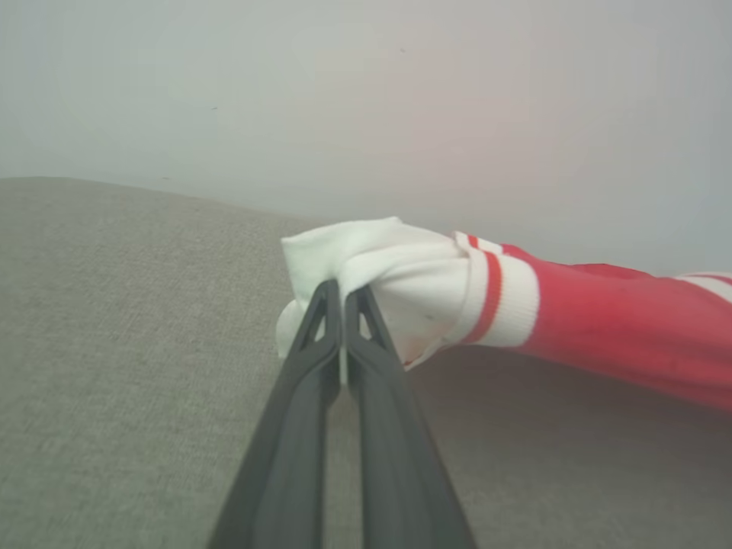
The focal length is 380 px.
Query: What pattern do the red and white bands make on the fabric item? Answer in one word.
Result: Stripes
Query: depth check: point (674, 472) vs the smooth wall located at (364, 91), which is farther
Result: the smooth wall located at (364, 91)
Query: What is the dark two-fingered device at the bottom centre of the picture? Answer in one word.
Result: Gripper
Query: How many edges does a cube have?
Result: 12 edges
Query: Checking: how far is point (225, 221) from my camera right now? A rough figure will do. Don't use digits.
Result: thirteen inches
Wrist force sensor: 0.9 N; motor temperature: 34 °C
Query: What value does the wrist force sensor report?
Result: 0.9 N
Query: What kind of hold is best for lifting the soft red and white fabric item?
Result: A gentle but secure pinch
